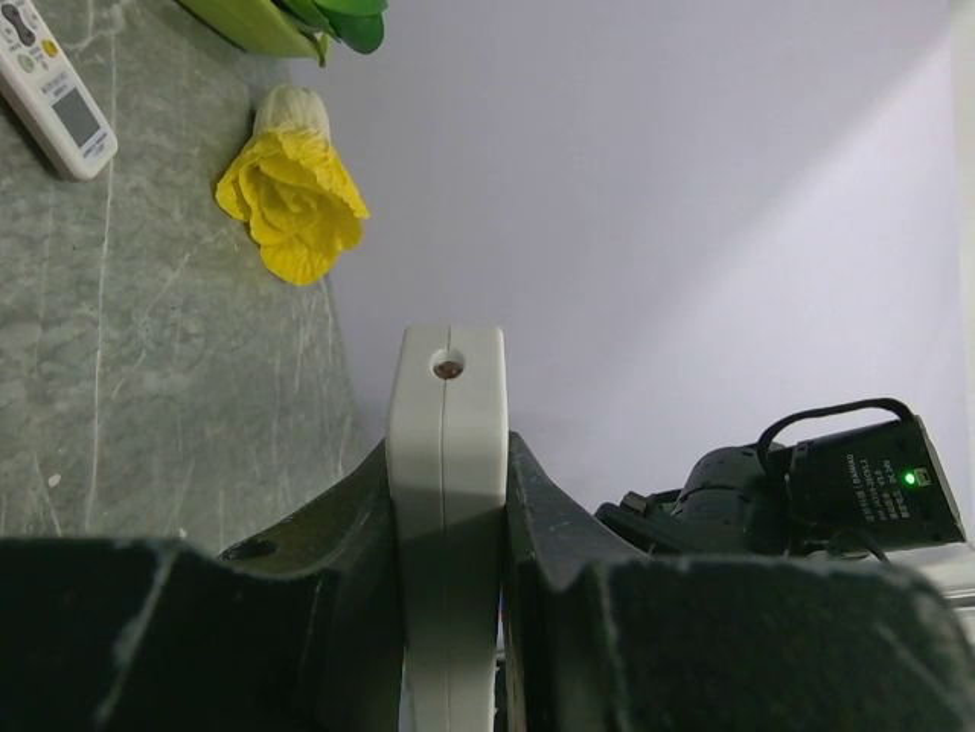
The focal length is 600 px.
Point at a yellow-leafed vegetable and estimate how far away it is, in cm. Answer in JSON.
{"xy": [290, 186], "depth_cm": 55.5}
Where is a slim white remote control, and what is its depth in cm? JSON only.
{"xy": [41, 87], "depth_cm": 30.0}
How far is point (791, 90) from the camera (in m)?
0.795
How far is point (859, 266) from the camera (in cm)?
82.5
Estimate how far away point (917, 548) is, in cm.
25.2
